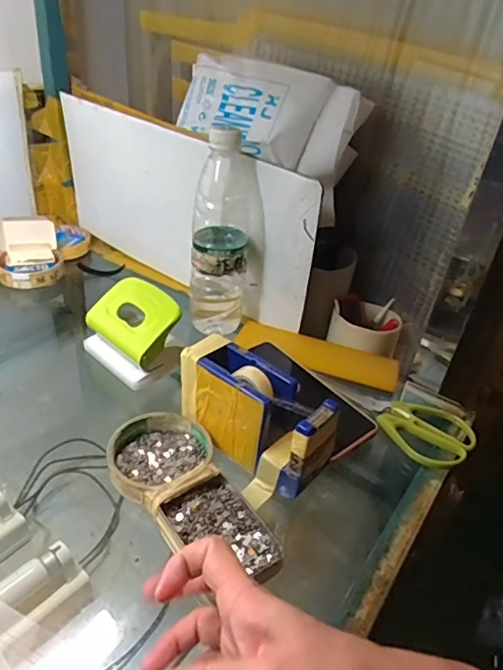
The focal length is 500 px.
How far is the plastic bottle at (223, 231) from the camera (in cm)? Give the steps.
Edges: (230, 129), (225, 335)
Real size ≈ 23.3 cm
Size in the image = √((230 - 225)² + (335 - 129)²) = 206 px
Depth = focal length · real size / size in the image = 500 · 23.3 / 206 = 56.6 cm
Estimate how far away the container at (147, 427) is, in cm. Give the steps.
Edges: (111, 481), (199, 424)
Real size ≈ 8.6 cm
Size in the image = √((199 - 111)² + (481 - 424)²) = 105 px
Depth = focal length · real size / size in the image = 500 · 8.6 / 105 = 41.0 cm
